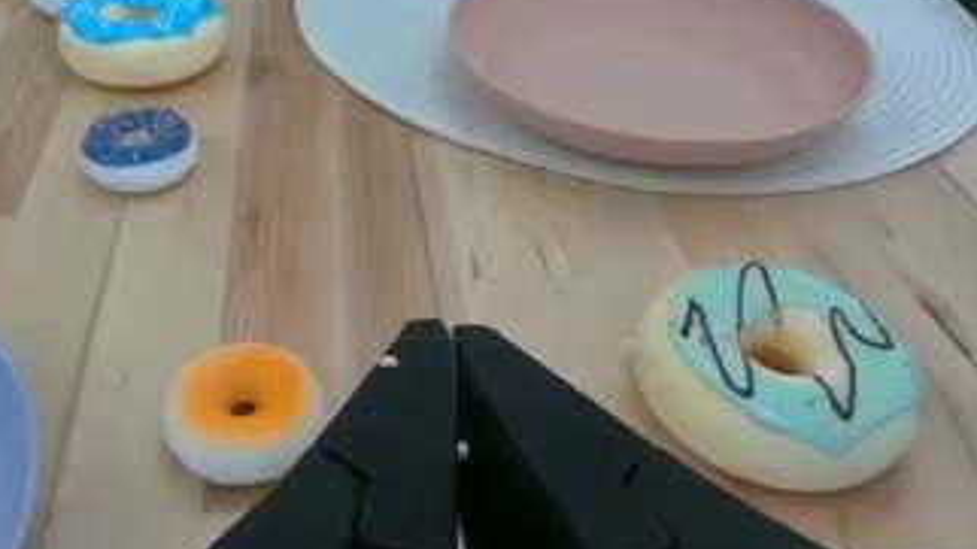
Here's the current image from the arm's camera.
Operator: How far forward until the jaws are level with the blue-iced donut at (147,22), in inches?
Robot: Still 14.9 in.
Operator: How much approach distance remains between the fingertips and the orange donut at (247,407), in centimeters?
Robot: Approximately 16.3 cm.
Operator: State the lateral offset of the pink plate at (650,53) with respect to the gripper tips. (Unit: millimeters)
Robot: Should be 135 mm to the right.
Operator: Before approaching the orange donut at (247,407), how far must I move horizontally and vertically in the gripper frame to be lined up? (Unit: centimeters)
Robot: The sideways and vertical offset from the gripper's axis to the orange donut at (247,407) is 4.3 cm to the left and 11.2 cm down.
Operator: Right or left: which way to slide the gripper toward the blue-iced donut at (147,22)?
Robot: Left, I think.
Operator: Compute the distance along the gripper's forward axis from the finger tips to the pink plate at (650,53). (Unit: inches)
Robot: Something like 15.2 in.
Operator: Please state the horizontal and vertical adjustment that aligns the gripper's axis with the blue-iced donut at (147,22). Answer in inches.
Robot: It's 4.4 in to the left and 1.4 in down in the gripper's frame.
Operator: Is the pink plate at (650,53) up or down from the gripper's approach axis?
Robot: In the gripper frame, pointing straight at the pink plate at (650,53) requires the gripper to move down.
